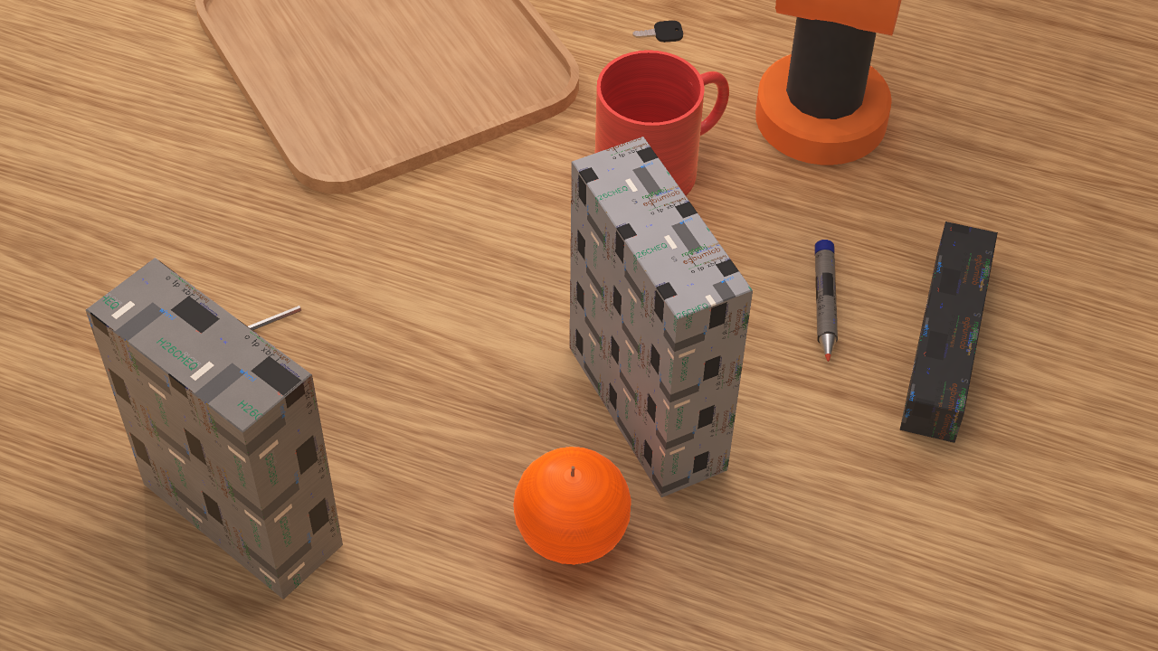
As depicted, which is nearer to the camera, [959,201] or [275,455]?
[275,455]

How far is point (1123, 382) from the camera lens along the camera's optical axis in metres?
1.370

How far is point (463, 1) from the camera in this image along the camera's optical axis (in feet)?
5.357

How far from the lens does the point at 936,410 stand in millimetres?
1307

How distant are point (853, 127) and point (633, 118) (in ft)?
0.616

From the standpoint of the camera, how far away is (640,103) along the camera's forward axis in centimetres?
149.6

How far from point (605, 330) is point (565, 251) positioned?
181 millimetres

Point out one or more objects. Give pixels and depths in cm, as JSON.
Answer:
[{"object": "marker", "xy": [826, 296], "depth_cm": 139.9}]

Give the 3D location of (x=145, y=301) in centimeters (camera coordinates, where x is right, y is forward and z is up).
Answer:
(-28.3, 114.1, 1.6)

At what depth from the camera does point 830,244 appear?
4.707 feet

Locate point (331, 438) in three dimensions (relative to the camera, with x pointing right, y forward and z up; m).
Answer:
(-0.188, 1.328, -0.086)

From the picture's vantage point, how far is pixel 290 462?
3.757ft

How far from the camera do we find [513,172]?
59.13 inches

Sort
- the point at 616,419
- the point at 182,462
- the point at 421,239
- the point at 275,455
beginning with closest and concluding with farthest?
the point at 275,455 < the point at 182,462 < the point at 616,419 < the point at 421,239

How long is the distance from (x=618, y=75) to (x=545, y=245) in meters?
0.155

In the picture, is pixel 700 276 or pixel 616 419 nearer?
pixel 700 276

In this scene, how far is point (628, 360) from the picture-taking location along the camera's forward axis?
4.118 feet

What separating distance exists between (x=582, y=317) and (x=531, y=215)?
176mm
